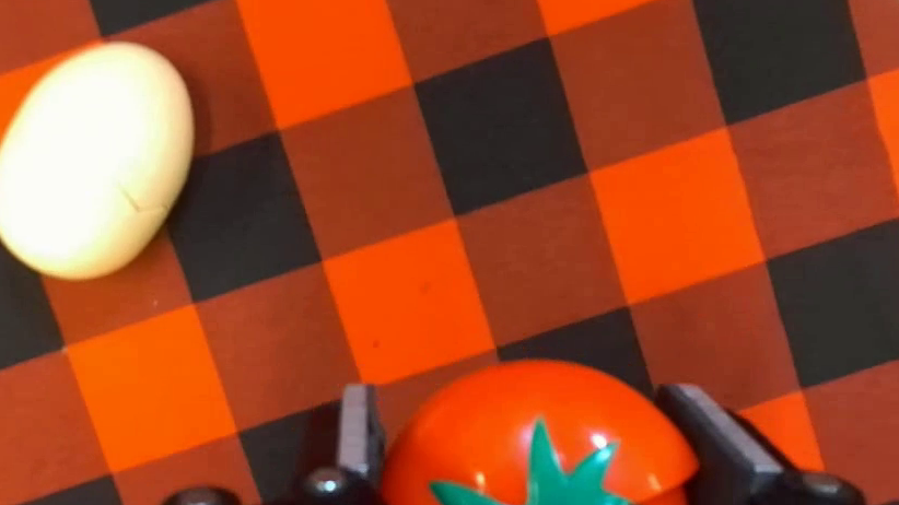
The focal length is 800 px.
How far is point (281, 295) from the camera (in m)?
0.241
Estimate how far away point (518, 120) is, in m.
0.234
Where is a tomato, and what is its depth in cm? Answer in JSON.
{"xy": [537, 461], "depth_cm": 14.3}
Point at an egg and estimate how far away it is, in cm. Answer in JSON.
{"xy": [90, 166], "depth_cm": 20.2}
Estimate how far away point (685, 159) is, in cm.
23.3
